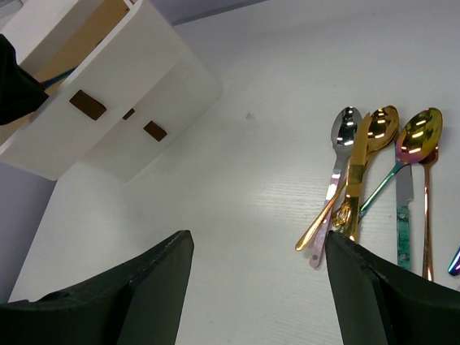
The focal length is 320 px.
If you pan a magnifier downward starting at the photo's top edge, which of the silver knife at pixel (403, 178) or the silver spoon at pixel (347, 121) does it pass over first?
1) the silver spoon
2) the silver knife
1
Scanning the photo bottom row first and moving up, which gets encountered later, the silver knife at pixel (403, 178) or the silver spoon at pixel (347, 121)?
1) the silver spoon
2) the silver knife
1
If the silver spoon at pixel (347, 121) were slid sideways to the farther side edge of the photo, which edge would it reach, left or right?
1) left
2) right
1
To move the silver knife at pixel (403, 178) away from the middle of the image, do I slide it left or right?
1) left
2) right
2
